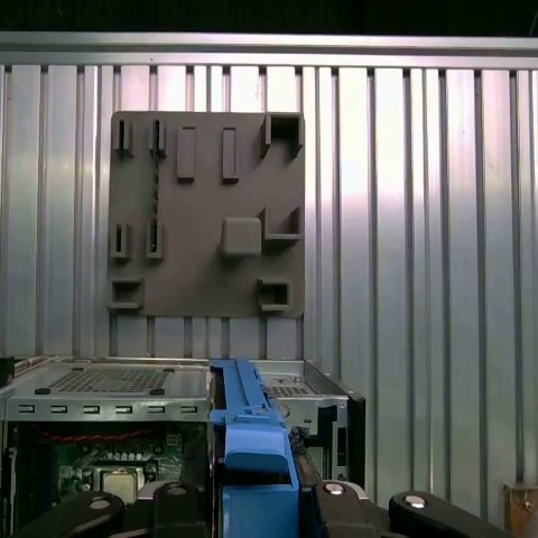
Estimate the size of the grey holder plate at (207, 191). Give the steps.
Physical span ≈ 21.2 cm
Opposite edges: (206, 315), (208, 113)
Span in pixels = √((208 - 206)² + (315 - 113)²) = 202 px
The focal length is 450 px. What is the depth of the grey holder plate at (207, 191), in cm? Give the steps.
Depth = focal length × physical span / span in pixels = 450 × 21.2 / 202 = 47.2 cm
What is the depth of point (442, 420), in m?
0.473
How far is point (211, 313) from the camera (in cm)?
46.5
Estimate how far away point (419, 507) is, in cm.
10.3
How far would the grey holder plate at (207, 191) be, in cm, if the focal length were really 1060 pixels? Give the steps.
Depth = focal length × physical span / span in pixels = 1060 × 21.2 / 202 = 111.2 cm
